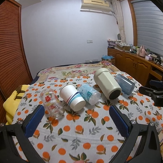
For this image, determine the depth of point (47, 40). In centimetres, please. approximately 171 cm
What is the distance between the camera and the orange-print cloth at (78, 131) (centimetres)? approximately 19 cm
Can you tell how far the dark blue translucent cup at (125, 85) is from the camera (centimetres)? approximately 30 cm
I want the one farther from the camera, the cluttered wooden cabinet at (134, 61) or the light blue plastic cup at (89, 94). the cluttered wooden cabinet
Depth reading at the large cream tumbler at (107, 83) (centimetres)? approximately 28 cm
